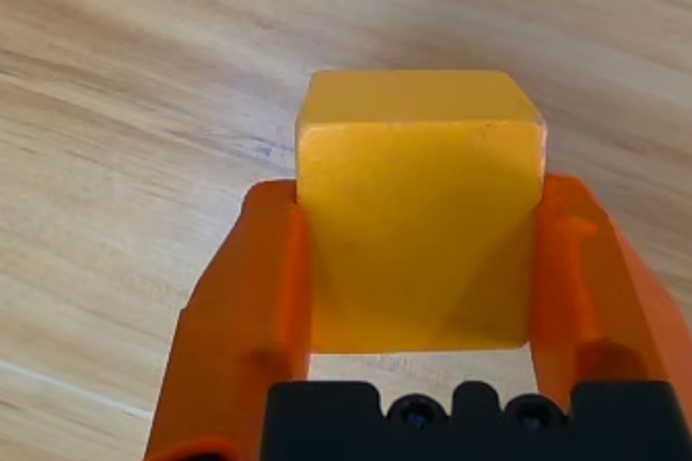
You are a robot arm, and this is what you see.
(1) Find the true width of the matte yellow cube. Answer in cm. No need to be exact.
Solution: 4 centimeters
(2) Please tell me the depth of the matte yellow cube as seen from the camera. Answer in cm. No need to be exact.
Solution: 13 centimeters
